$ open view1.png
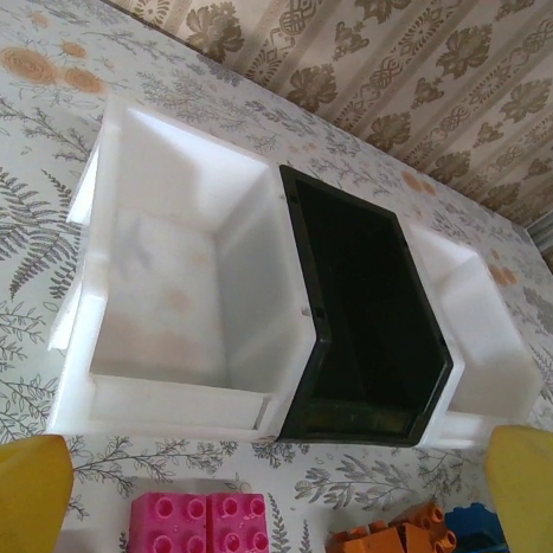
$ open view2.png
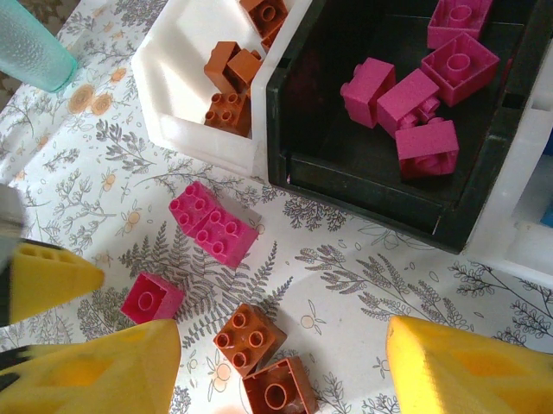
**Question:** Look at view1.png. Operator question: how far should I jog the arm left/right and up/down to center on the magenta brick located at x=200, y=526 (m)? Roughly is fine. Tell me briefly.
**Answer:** 0.04 m left and 0.13 m down, then it's aligned.

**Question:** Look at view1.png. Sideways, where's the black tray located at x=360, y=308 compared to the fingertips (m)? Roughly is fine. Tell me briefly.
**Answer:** 0.07 m right, more or less.

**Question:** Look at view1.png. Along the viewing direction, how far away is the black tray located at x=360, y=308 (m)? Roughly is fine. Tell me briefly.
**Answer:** About 0.38 m from the camera.

